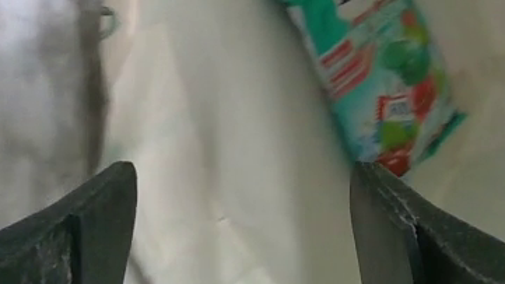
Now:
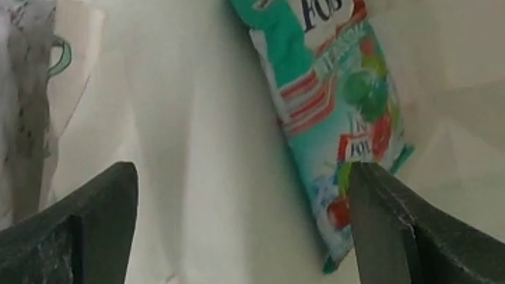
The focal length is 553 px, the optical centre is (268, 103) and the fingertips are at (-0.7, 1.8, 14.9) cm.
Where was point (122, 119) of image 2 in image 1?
[167, 84]
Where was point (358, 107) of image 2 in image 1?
[398, 72]
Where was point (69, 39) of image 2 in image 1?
[114, 9]
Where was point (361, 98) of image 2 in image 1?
[401, 64]
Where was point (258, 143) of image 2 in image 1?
[302, 108]
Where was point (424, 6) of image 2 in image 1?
out of view
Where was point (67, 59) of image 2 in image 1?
[115, 25]
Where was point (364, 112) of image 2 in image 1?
[404, 77]
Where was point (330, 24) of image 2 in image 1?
out of view
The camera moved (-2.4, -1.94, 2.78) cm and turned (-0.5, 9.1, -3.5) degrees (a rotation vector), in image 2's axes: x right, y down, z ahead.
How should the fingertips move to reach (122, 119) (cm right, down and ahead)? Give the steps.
Match in image 1: (167, 84)
Lens distortion: small
Without the rotation = (167, 84) rotated by (0.5, -9.1, 3.5) degrees = (74, 69)
Parallax in y = 69 - 119 = -50 px
Pixels from centre = 69 - 103 = -34 px
Depth = (focal length × move down - pixels from centre × move ahead) / parallax = (553 × (-1.94) - (-34) × 2.78) / (-50) = (-1072.82 - (-94.52)) / (-50) = -978.3 / (-50) = 19.6 cm
Right of the camera = (x - centre x) × depth / focal length = (122 - 268) × 19.6 / 553 = -5.2 cm
Down from the camera = (y - centre y) × depth / focal length = (119 - 103) × 19.6 / 553 = 0.6 cm
Offset = (right, down, depth) - fingertips = (-5.2, 0.6, 19.6) - (-0.7, 1.8, 14.9) = (-4.5, -1.2, 4.7) cm
Would the fingertips close on that exact spot? no
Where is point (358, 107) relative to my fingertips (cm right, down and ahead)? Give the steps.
Match in image 1: (398, 72)
Lens distortion: small
Without the rotation = (398, 72) rotated by (0.5, -9.1, 3.5) degrees = (310, 73)
Parallax in x = 310 - 358 = -48 px
Pixels from centre = 310 - 268 = 42 px
Depth = (focal length × move right - pixels from centre × move ahead) / parallax = (553 × (-2.4) - 42 × 2.78) / (-48) = (-1327.2 - 116.76) / (-48) = -1443.96 / (-48) = 30.1 cm
Right of the camera = (x - centre x) × depth / focal length = (358 - 268) × 30.1 / 553 = 4.9 cm
Down from the camera = (y - centre y) × depth / focal length = (107 - 103) × 30.1 / 553 = 0.2 cm
Offset = (right, down, depth) - fingertips = (4.9, 0.2, 30.1) - (-0.7, 1.8, 14.9) = (5.6, -1.6, 15.2) cm
Would the fingertips close on that exact spot? no
